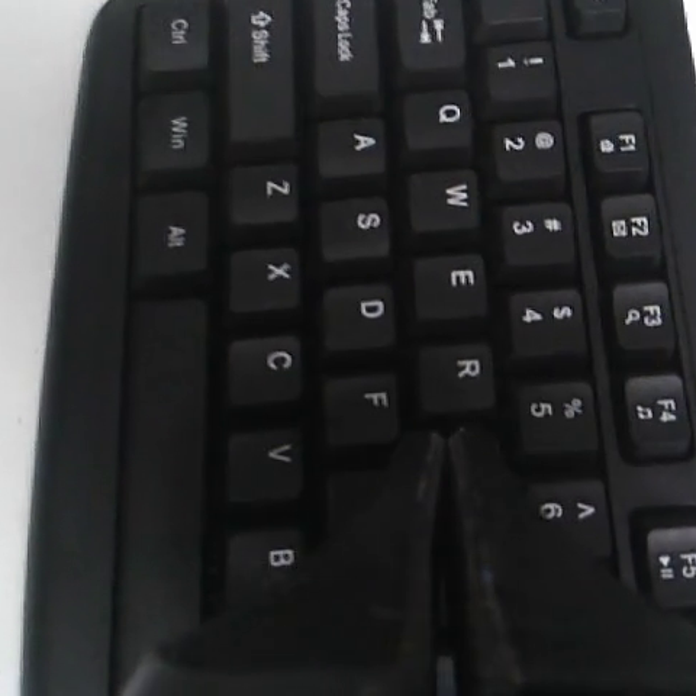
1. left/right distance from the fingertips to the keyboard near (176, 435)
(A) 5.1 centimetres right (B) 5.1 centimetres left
(B)
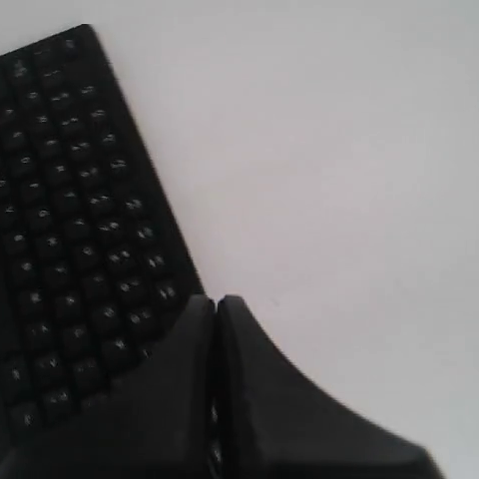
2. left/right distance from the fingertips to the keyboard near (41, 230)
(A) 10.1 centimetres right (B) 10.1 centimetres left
(B)
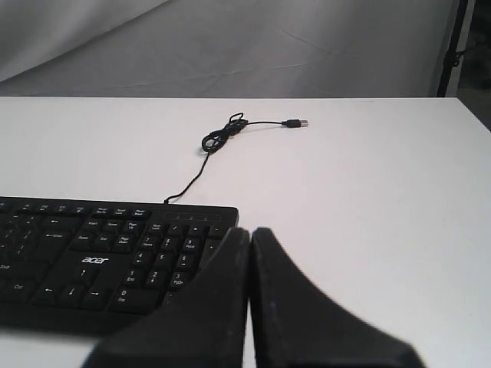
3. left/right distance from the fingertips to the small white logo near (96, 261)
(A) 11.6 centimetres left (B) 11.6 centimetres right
(A)
